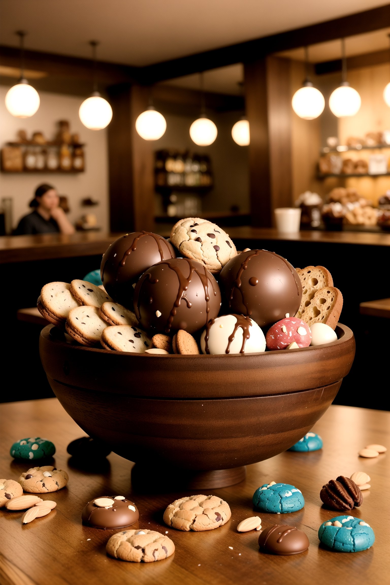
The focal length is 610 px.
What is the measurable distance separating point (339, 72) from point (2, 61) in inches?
144

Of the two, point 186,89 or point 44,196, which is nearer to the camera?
point 44,196

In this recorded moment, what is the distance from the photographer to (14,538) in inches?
28.2

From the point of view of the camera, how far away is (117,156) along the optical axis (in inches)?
307

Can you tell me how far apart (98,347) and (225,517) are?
0.89ft

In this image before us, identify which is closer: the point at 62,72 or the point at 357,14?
the point at 357,14

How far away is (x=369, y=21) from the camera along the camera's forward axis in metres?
5.38

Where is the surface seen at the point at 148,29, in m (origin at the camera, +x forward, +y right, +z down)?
(5.70, -0.43, -2.44)

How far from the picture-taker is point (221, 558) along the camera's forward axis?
0.67 meters

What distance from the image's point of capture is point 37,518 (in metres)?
0.77

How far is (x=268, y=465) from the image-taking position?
958 mm

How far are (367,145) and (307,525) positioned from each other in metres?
6.75

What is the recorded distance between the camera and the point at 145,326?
83 cm

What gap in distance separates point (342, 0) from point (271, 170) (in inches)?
71.6

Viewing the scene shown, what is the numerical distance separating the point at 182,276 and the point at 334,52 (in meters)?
6.50

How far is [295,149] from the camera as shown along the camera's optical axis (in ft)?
22.4

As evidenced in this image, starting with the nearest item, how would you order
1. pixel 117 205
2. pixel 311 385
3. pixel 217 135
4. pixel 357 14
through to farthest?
pixel 311 385 → pixel 357 14 → pixel 117 205 → pixel 217 135

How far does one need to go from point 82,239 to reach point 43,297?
288 centimetres

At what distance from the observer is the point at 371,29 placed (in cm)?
538

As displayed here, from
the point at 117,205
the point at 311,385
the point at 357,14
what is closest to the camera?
the point at 311,385

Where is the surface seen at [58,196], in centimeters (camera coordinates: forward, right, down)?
(812, -180, -127)

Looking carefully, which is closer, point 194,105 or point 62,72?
point 62,72

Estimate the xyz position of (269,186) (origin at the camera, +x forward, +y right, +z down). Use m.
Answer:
(6.46, 0.78, -1.11)
